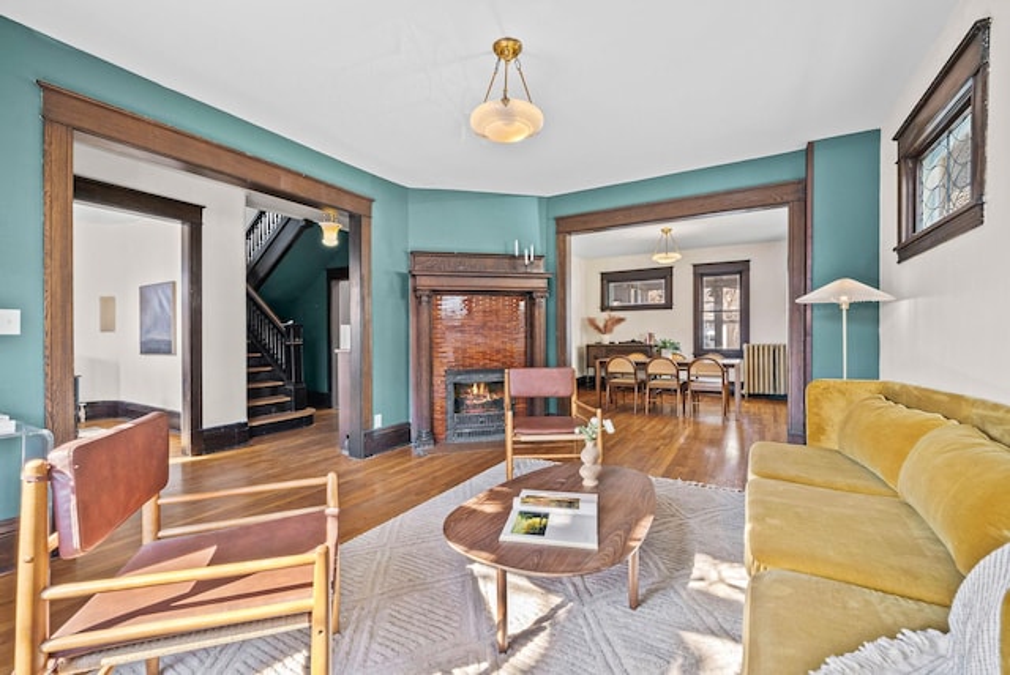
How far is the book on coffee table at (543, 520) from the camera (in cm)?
174.2
